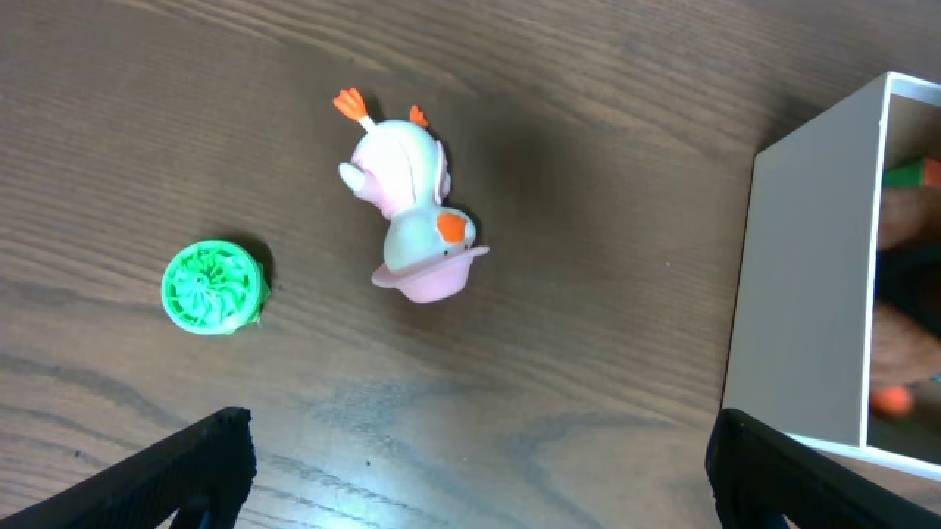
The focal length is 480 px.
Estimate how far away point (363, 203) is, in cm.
30.2
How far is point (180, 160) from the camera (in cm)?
29.6
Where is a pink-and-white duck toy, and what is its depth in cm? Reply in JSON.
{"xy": [409, 197], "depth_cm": 26.1}
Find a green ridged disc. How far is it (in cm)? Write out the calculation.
Position in the image: (216, 287)
Endpoints: (215, 238), (215, 334)
Size in pixels = 334 - 238 = 96 px
Actual size ~ 5.3 cm
Distance from the camera = focal length * actual size / size in pixels = 480 * 5.3 / 96 = 26.5 cm
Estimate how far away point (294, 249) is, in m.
0.29
